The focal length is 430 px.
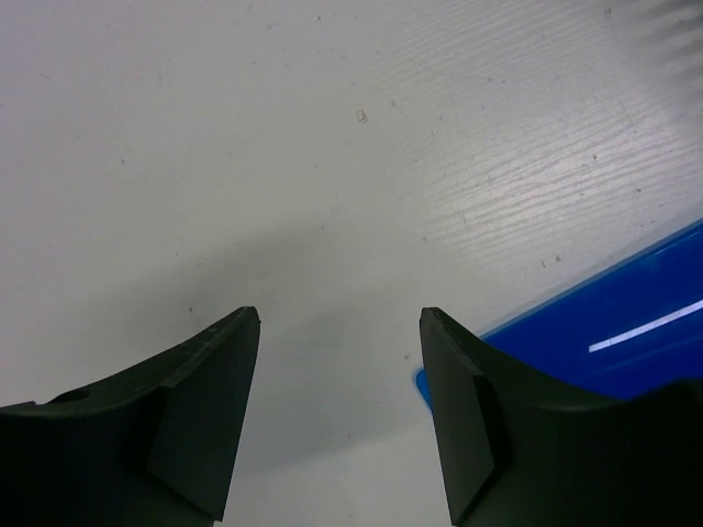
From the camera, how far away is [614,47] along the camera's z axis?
0.210 m

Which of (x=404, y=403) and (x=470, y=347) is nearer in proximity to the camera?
(x=470, y=347)

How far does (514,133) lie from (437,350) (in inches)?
5.69

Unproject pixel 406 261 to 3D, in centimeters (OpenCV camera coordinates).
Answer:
(2.8, -0.4, 22.7)

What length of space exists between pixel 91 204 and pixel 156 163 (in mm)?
46

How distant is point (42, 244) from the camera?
245 mm

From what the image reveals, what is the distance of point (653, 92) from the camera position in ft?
0.687

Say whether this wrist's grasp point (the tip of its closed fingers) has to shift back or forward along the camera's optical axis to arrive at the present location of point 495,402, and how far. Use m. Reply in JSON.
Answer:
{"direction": "back", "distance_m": 0.076}

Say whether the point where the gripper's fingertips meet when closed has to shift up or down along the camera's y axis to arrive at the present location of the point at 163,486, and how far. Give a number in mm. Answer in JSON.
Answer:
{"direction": "down", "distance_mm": 24}

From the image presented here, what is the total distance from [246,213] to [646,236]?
0.207 metres

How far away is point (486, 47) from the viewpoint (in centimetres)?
21.5

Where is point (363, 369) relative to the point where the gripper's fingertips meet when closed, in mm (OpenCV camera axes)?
(11, 38, 84)

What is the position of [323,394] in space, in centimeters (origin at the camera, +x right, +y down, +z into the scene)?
(-1.7, 6.9, 23.7)

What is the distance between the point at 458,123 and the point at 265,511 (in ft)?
0.787

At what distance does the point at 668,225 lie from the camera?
0.213 m

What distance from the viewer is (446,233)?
0.224m

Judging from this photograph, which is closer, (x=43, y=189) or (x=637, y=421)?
(x=637, y=421)

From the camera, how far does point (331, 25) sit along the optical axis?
0.221 m

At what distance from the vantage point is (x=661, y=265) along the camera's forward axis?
0.212m

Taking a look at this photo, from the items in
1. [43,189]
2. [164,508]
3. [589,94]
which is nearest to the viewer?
[164,508]

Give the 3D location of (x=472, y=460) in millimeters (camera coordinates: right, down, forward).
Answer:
(24, 39, 87)

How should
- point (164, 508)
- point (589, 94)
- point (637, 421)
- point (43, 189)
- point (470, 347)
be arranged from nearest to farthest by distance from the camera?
point (637, 421)
point (164, 508)
point (470, 347)
point (589, 94)
point (43, 189)

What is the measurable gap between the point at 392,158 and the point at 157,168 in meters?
0.129

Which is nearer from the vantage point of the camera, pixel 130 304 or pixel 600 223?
pixel 600 223

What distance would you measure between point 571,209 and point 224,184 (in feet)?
0.599

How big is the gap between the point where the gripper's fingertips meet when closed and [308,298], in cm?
8.6

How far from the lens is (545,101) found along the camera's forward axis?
0.215 metres
